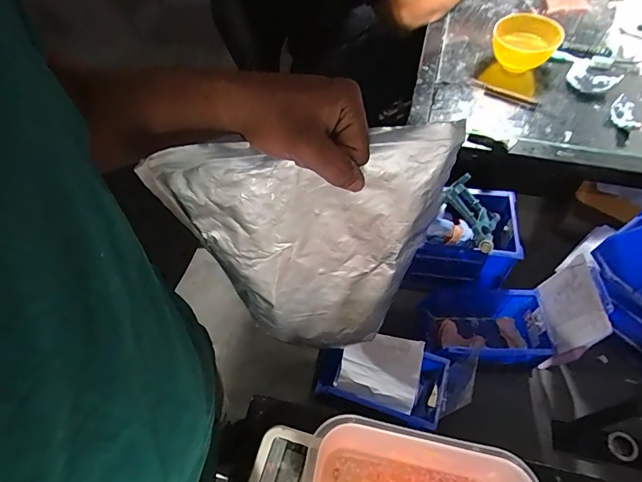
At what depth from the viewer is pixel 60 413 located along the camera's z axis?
0.179 m

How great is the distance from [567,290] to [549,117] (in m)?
0.299

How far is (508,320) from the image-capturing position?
0.700 metres

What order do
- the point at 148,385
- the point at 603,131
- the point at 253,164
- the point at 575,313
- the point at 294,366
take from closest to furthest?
the point at 148,385, the point at 253,164, the point at 575,313, the point at 603,131, the point at 294,366

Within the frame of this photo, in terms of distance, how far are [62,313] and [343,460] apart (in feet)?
1.031

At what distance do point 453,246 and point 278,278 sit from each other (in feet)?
1.153

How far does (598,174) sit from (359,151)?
567 mm

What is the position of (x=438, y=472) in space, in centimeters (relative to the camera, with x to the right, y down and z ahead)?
(10.7, 21.3, 39.5)

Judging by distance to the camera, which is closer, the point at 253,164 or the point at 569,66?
the point at 253,164

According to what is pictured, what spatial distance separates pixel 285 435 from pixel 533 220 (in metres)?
0.618

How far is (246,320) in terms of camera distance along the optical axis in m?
1.363

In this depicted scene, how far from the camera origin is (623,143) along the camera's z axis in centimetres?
72.3

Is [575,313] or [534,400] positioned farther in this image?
[534,400]

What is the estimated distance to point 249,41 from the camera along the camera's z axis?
46.40 inches

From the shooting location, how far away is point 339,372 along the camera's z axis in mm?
593

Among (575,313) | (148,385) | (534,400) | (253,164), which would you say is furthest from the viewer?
(534,400)

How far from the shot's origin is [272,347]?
4.451 ft

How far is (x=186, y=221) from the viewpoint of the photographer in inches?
15.00

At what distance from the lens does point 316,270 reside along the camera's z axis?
419 mm

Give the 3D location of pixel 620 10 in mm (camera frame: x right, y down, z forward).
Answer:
(534, -413, 820)

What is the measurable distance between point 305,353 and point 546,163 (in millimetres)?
887

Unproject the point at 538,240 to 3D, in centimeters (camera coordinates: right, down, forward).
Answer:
(39.7, -0.1, 81.7)

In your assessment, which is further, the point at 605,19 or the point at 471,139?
the point at 605,19
